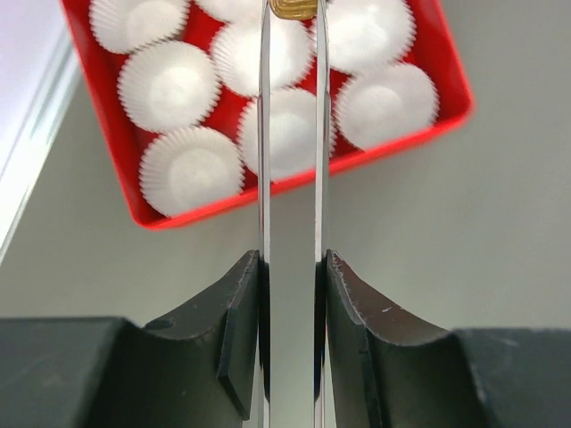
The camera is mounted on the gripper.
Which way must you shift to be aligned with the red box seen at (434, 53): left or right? Right
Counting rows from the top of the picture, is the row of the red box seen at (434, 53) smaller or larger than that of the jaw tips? Smaller
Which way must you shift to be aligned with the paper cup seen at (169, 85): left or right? Left
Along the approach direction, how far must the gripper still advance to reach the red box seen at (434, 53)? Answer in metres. 0.181 m
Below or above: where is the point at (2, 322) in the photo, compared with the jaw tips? Below
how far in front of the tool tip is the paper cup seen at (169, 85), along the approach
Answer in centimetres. 18.1 cm
